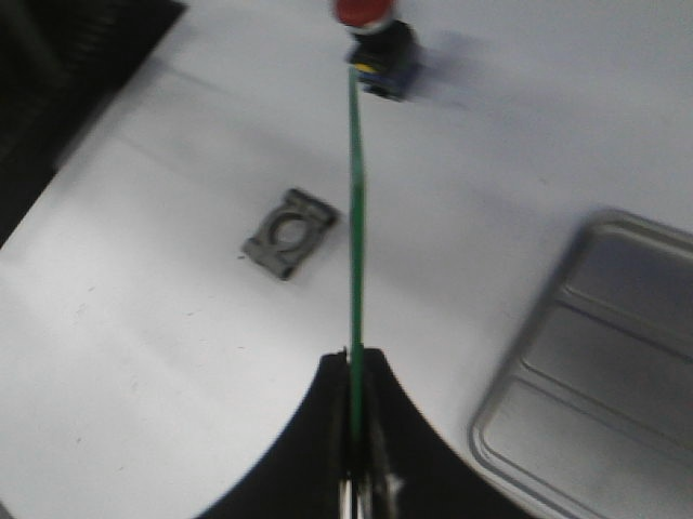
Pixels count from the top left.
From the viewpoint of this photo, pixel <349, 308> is 310 millimeters away.
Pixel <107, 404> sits 345 millimeters from the camera.
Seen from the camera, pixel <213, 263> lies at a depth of 358 millimeters.
